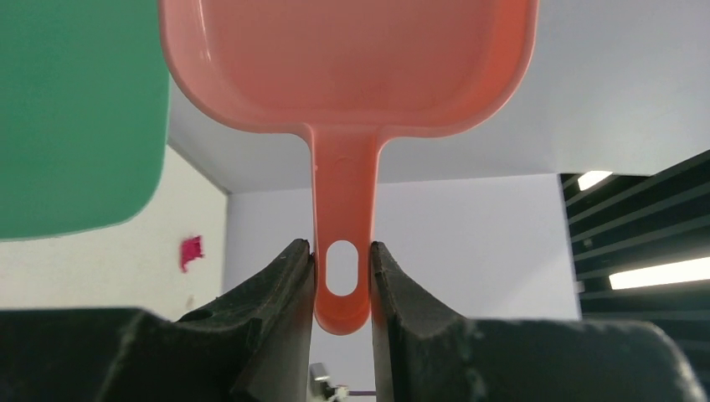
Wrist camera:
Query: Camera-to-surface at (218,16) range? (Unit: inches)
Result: 5.2
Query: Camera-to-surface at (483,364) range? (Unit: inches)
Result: 1.2
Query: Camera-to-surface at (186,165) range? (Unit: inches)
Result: 30.6
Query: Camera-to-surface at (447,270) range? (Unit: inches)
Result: 37.5
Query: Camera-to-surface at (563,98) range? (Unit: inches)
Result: 27.2
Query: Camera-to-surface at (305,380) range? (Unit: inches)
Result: 4.6
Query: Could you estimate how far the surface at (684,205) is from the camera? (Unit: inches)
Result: 74.6
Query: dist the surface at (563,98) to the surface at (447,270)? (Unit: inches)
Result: 19.1
